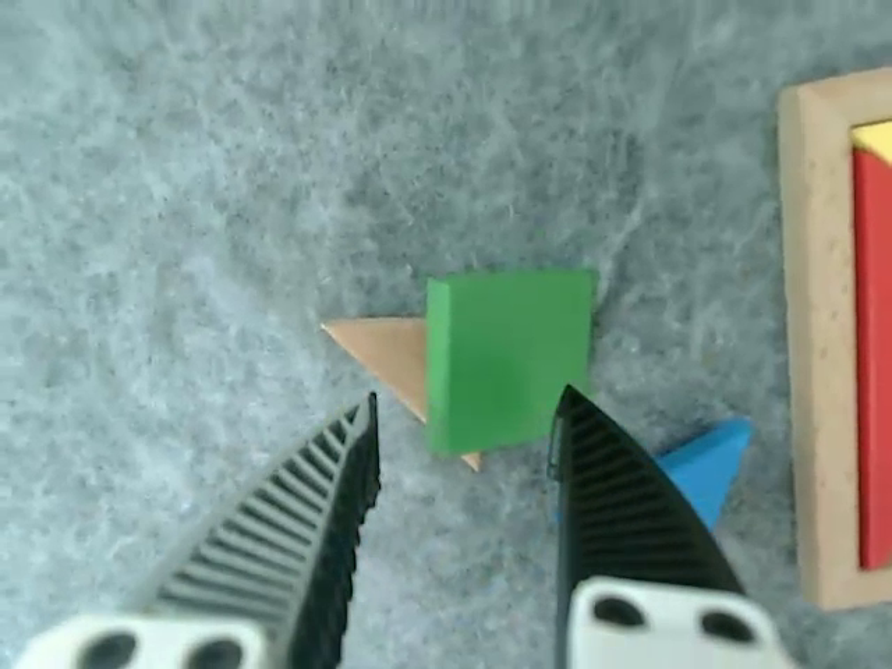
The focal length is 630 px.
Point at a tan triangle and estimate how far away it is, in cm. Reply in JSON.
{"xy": [383, 353], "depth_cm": 12.9}
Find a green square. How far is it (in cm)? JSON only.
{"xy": [510, 358], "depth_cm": 12.4}
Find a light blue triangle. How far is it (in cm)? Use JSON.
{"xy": [704, 467], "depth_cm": 13.4}
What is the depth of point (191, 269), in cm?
12.6
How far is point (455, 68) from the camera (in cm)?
11.9
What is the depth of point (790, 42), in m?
0.12
